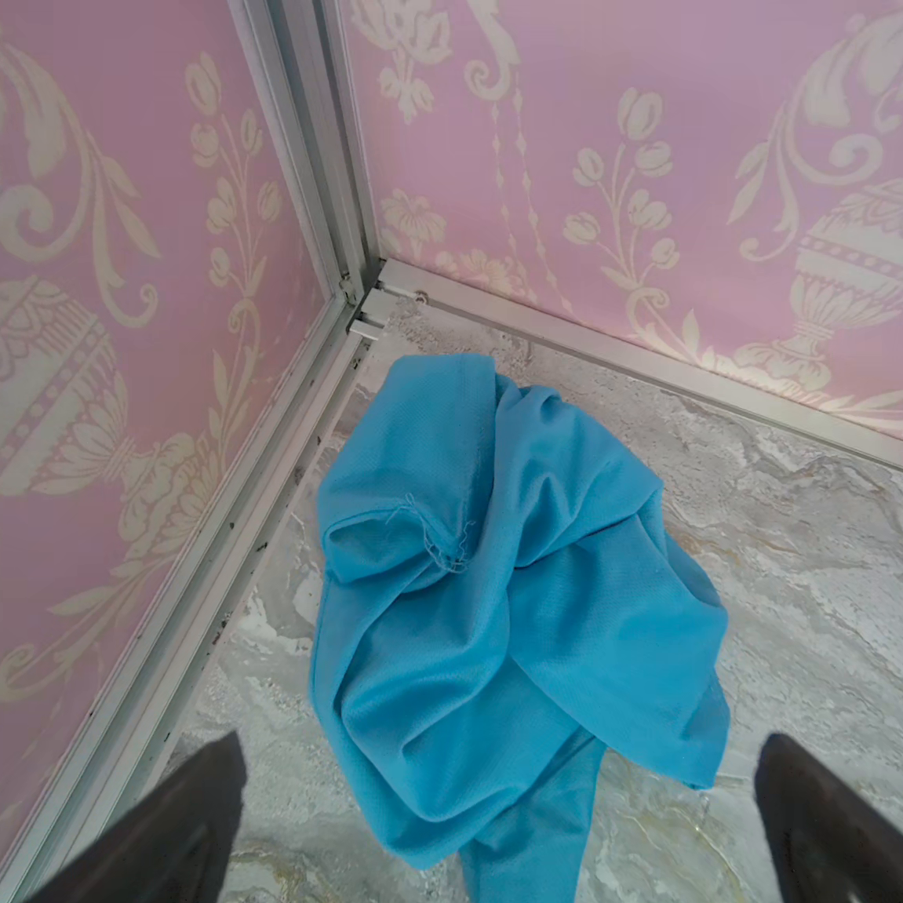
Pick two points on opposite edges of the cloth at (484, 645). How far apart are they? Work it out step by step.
True size ≈ 19.5 cm
Opposite edges: (351, 785), (650, 472)
Size in pixels = √((650 − 351)² + (785 − 472)²) = 433 px
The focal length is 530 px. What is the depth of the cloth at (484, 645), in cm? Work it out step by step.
Depth = focal length × true size / size in pixels = 530 × 19.5 / 433 = 23.9 cm
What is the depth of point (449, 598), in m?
0.244
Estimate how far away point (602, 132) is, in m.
0.278
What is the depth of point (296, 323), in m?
0.396
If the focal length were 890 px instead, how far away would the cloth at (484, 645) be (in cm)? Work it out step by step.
Depth = focal length × true size / size in pixels = 890 × 19.5 / 433 = 40.1 cm
